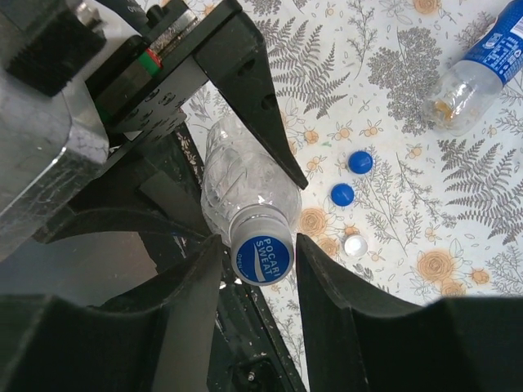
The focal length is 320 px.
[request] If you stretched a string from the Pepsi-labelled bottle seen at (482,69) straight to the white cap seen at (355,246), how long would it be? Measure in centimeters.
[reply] Around 24.9 cm, point to point.
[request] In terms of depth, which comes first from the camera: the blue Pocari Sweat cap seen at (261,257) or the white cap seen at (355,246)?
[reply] The blue Pocari Sweat cap is closer.
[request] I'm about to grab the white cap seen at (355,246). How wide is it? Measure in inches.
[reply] I'd say 1.2 in.
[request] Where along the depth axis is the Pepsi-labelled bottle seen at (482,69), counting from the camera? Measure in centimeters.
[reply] About 33.6 cm from the camera.
